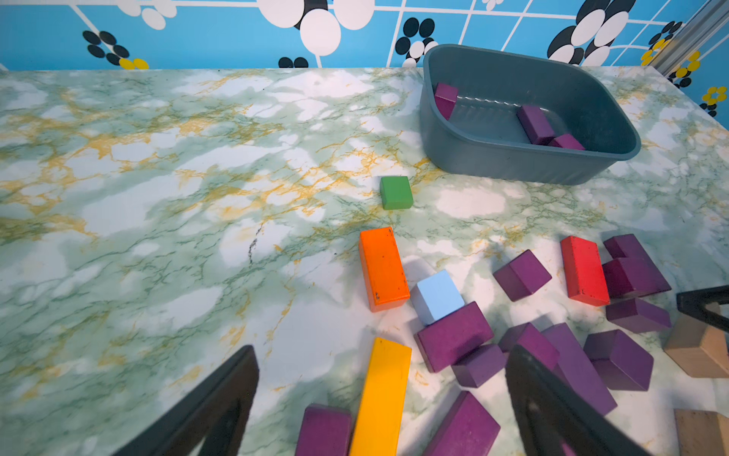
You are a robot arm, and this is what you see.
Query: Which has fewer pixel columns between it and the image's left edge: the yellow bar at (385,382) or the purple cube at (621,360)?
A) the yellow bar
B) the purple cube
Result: A) the yellow bar
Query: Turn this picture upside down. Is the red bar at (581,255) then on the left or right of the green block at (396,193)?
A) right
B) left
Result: B) left
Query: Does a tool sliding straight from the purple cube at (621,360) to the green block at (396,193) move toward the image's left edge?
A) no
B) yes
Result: B) yes
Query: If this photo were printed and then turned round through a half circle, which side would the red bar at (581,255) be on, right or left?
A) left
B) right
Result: A) left
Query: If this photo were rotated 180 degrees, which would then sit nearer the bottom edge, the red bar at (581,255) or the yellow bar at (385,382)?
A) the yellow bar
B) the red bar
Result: B) the red bar
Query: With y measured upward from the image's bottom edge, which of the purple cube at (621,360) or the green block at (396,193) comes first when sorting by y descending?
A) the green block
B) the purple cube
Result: A) the green block
